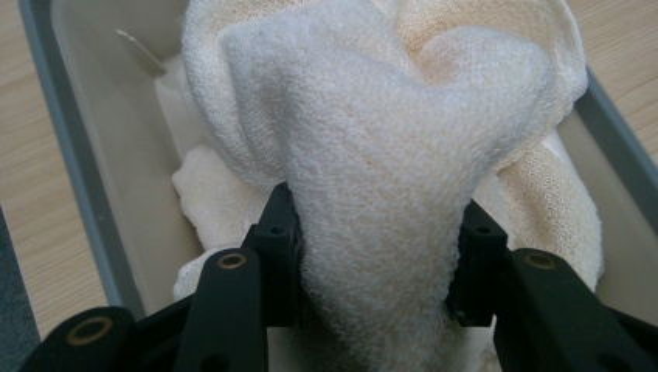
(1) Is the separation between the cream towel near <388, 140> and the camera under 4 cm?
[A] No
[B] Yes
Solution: [A] No
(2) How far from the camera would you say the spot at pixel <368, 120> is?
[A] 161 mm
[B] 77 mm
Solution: [B] 77 mm
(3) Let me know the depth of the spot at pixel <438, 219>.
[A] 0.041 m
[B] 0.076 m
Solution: [B] 0.076 m
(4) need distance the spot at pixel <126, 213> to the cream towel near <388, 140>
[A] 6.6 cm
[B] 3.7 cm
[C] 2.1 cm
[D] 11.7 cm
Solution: [D] 11.7 cm
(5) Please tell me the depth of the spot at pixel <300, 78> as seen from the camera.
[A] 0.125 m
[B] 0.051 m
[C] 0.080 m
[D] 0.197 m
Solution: [C] 0.080 m
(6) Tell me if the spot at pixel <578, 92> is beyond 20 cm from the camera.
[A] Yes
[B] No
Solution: [B] No
